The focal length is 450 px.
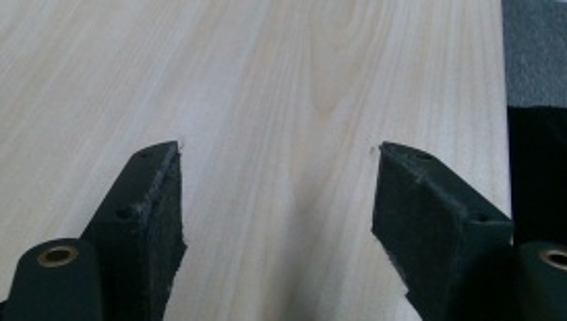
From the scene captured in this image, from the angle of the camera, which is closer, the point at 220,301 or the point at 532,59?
the point at 220,301

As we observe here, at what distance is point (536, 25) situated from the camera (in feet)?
3.848

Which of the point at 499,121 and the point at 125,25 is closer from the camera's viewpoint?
the point at 499,121

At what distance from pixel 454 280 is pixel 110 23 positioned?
0.190 m

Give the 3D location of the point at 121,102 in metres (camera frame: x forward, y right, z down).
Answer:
(0.182, -0.068, -0.024)

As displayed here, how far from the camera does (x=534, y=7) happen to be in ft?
3.969

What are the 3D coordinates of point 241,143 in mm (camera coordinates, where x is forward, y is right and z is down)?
(174, -17, -6)

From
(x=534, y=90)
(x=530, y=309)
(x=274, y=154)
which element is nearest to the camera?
(x=530, y=309)

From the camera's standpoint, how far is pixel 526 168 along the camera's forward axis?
11.64 inches

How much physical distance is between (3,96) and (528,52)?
119.5cm

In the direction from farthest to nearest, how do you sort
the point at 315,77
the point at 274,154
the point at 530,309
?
the point at 315,77 → the point at 274,154 → the point at 530,309

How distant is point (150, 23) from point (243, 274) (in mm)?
129

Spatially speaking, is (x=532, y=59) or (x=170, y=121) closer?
(x=170, y=121)

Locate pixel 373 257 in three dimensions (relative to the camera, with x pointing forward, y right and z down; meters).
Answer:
(0.152, 0.029, 0.032)

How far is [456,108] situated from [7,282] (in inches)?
6.99

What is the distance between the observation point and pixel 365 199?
16.4 centimetres

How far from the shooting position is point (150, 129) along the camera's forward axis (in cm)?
17.6

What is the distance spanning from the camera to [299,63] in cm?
19.7

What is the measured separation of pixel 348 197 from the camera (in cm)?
16.4

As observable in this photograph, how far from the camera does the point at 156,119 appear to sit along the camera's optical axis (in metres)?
0.178

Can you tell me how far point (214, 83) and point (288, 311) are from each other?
0.098 meters

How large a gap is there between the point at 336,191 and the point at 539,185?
185 millimetres

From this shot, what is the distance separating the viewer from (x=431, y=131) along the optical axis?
0.593 ft
